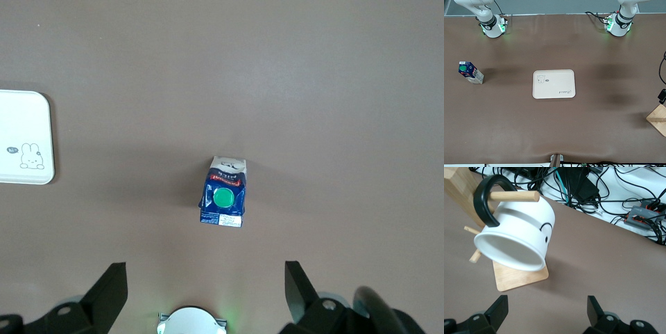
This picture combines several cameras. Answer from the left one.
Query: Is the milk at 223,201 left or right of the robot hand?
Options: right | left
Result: right
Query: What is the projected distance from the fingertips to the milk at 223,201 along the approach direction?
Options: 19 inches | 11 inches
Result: 11 inches
